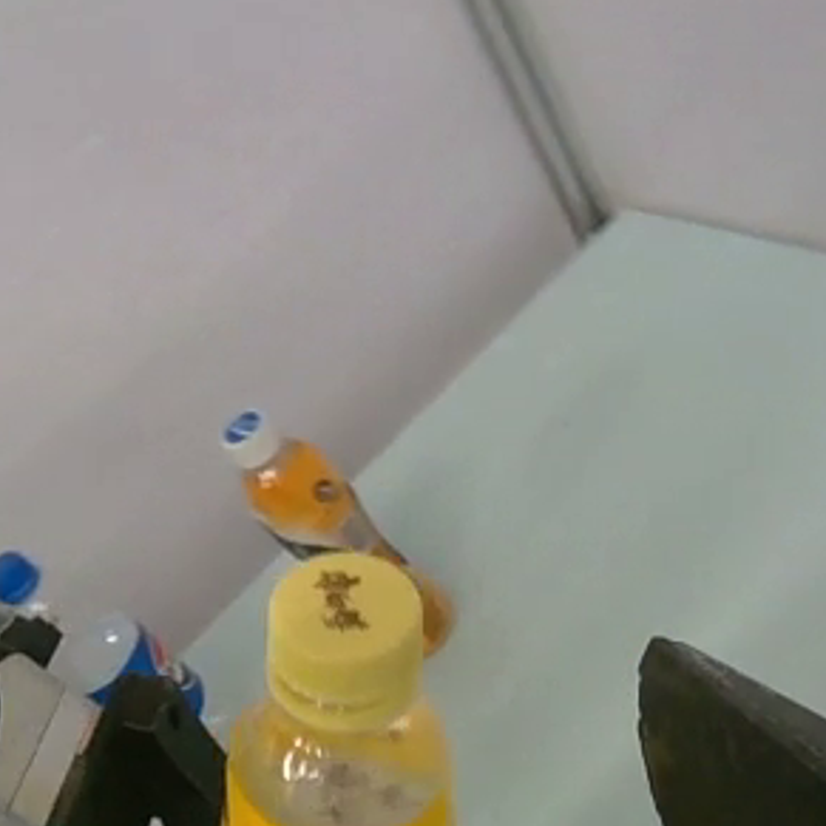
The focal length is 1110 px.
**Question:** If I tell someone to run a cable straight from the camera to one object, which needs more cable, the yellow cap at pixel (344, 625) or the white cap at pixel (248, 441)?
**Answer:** The white cap

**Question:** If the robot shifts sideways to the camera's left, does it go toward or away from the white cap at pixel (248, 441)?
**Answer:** Toward

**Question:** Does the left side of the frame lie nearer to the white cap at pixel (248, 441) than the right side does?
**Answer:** Yes

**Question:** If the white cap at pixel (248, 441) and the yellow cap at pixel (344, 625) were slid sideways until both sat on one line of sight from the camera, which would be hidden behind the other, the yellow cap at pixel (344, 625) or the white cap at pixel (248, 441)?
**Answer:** The white cap

